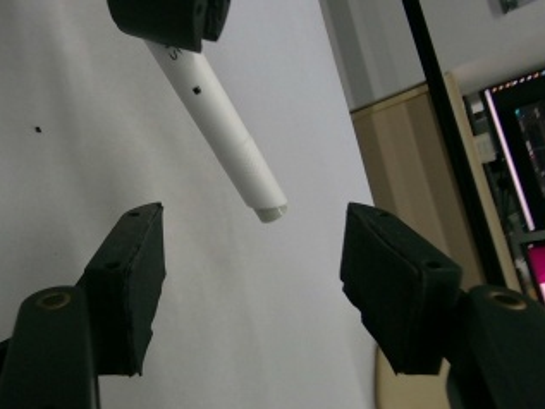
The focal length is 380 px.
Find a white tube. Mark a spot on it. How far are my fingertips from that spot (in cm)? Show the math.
Where the fingertips would meet: at (252, 227), depth ≈ 11.2 cm
White tube: at (184, 64), depth ≈ 10.4 cm
Ahead = object depth − fingertip depth = 10.4 − 11.2 = -0.8 cm
Right of the fingertips ≈ -1.9 cm
Down from the fingertips ≈ -4.6 cm
Total distance = √(ahead² + right² + down²) = √((-0.8)² + (-1.9)² + (-4.6)²) = 5.0 cm
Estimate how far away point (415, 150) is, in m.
1.30
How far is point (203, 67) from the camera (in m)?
0.11
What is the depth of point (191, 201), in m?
0.17
